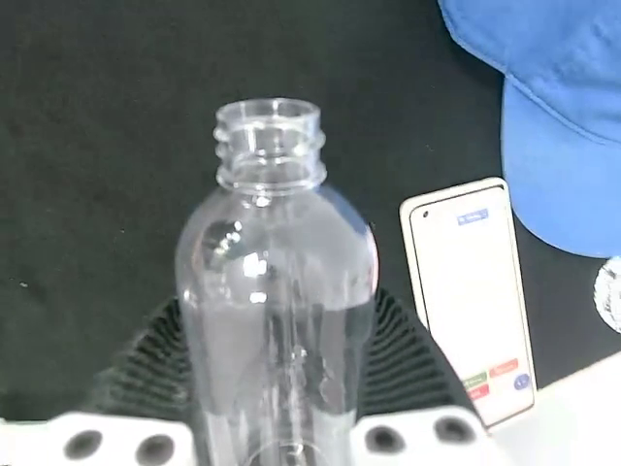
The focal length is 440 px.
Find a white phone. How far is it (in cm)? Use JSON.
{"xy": [466, 292], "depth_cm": 27.2}
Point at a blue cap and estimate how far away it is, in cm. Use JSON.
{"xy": [553, 108], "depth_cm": 27.6}
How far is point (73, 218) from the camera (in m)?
0.208
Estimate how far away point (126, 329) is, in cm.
21.8
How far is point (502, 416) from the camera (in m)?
0.285
